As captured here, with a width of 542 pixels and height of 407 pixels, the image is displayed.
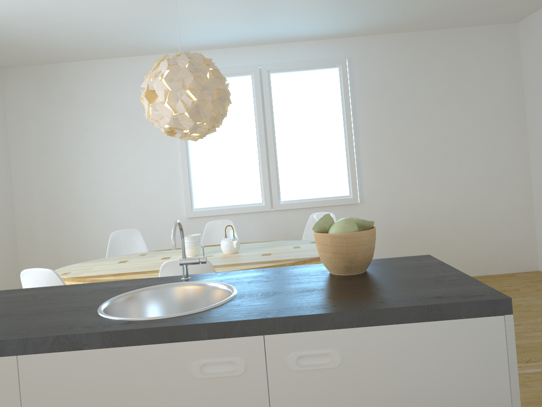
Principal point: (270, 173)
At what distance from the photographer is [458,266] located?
5.10 m

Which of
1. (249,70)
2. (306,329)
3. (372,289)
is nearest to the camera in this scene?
(306,329)

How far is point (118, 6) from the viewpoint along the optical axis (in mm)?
3661

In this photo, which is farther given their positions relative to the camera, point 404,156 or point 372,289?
point 404,156

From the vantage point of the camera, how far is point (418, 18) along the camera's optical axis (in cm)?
463

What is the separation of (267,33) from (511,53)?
2.68m

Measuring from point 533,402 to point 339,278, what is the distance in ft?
5.65

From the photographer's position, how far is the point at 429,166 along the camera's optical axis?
16.7 feet

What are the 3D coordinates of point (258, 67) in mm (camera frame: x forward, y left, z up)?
(5071, 140, 1155)

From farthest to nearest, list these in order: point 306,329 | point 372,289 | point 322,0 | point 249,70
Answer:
point 249,70
point 322,0
point 372,289
point 306,329

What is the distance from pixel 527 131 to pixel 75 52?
4.86 metres

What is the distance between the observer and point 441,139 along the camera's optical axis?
201 inches

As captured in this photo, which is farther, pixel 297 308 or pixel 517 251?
pixel 517 251

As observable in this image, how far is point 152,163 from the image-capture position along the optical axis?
513cm

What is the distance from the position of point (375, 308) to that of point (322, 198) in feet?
13.0

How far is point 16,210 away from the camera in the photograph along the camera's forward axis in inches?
203

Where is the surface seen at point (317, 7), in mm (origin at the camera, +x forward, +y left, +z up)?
(4067, -407, 1446)

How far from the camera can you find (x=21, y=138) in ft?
16.9

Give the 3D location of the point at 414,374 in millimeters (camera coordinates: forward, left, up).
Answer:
(1125, -344, -482)

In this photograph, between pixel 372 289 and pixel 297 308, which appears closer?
pixel 297 308

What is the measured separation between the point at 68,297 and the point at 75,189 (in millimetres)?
3907

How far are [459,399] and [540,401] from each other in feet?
5.71

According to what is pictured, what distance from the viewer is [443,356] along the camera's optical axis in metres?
1.12
